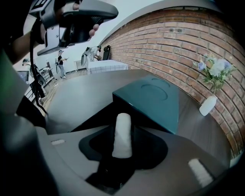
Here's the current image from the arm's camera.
How far is it from the surface at (118, 47) over to the white roll at pixel (122, 133)?
a. 0.654 m b. 0.930 m c. 1.323 m d. 0.460 m
-> c
How far away does the white roll at pixel (122, 133) sit from the point where this was shot?
a. 0.088 m b. 0.162 m c. 0.297 m
-> a
Which one is more in the foreground, the surface at (173, 68) or the surface at (158, 96)?
a. the surface at (173, 68) b. the surface at (158, 96)
-> b
I'm wondering how far the surface at (129, 140) is from the surface at (80, 68).
a. 4.275 m b. 30.138 m c. 15.717 m d. 8.197 m
-> a
Give me the depth of the surface at (129, 140).
a. 0.084 m b. 0.060 m c. 0.165 m d. 0.117 m
-> a
Distance from camera to the surface at (163, 70): does it exceed 0.65 m?
a. Yes b. No
-> b
Which object has the greater depth, the surface at (80, 68) or the surface at (118, 47)?
a. the surface at (80, 68) b. the surface at (118, 47)
-> a
